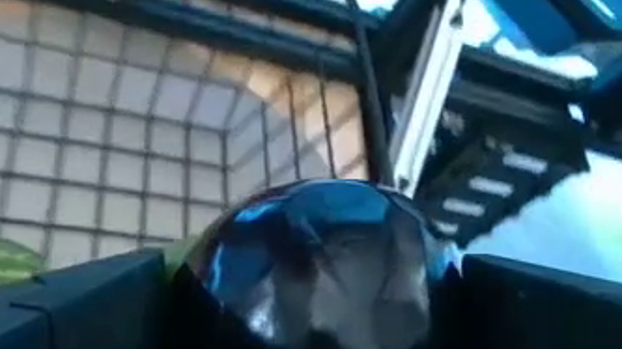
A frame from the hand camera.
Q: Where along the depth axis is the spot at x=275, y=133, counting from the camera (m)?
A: 0.440
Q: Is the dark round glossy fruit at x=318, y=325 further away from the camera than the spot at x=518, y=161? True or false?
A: False.
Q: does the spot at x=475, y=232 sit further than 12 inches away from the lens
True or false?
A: True.
